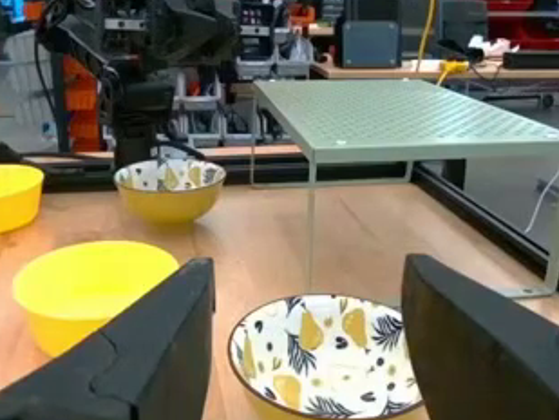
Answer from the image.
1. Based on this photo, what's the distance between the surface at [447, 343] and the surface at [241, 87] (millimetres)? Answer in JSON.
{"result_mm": 2334}
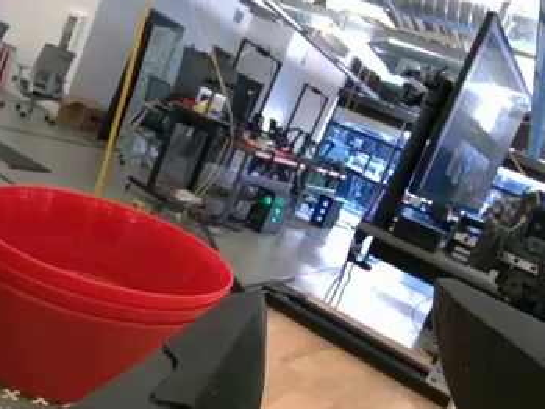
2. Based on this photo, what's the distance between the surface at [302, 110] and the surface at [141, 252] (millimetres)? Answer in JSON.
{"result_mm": 4791}
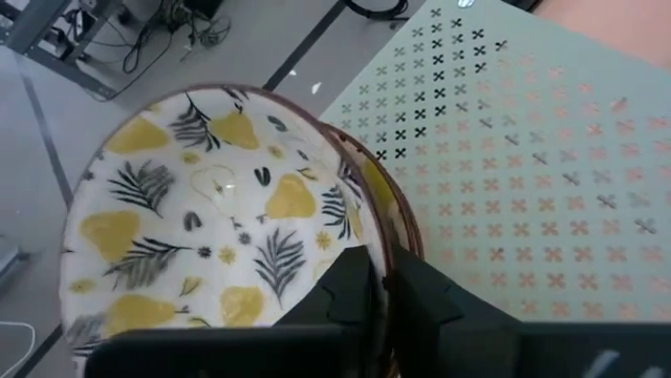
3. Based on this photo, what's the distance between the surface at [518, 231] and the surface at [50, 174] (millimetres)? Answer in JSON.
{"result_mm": 2884}
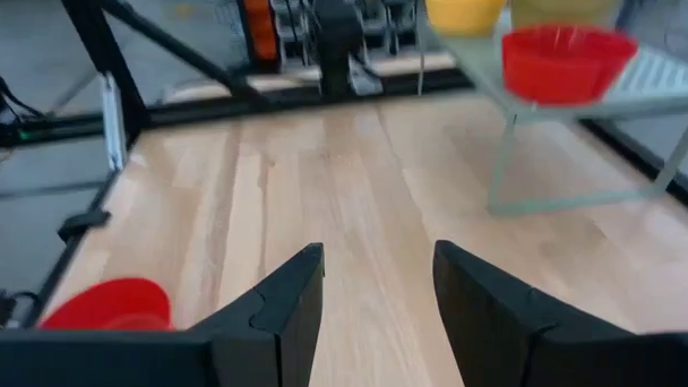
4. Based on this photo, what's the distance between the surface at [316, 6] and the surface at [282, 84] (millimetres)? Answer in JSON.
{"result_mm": 174}
